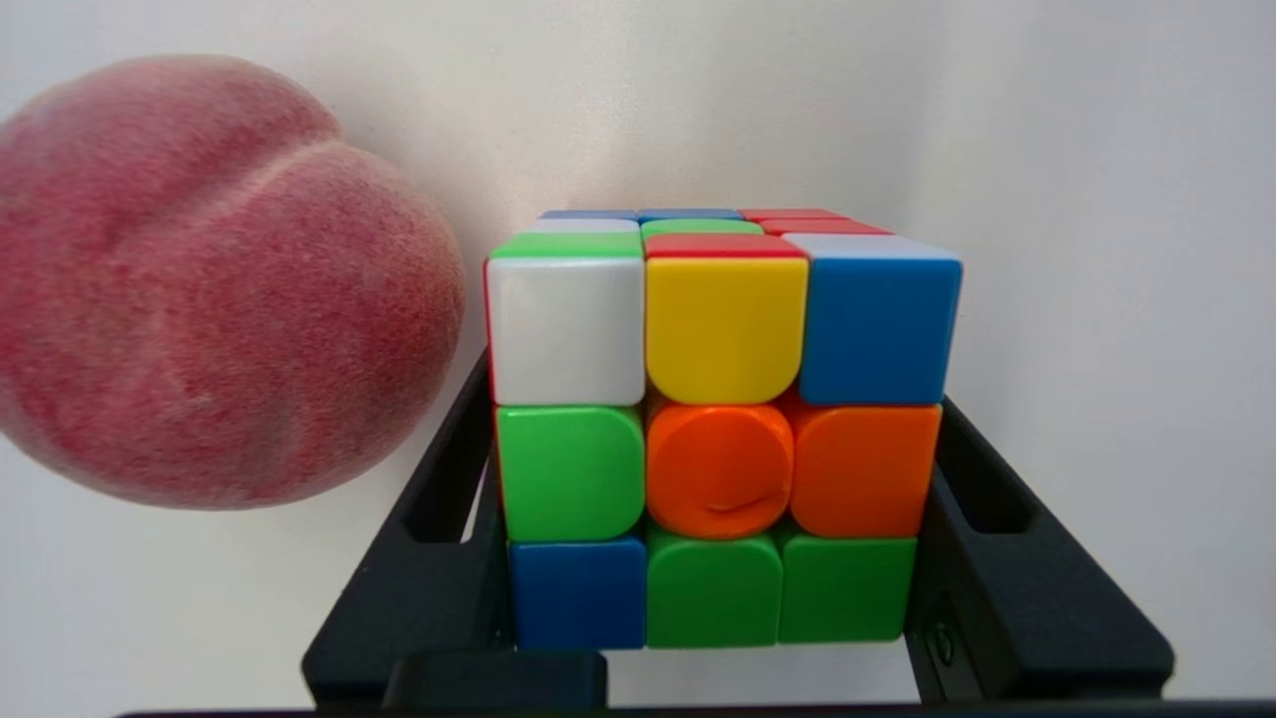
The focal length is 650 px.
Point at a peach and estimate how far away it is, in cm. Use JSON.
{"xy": [209, 289], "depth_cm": 8.1}
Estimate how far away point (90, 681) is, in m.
0.186
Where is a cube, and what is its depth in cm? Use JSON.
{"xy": [718, 428], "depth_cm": 8.4}
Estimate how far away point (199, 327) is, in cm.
8.2
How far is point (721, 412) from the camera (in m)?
0.083
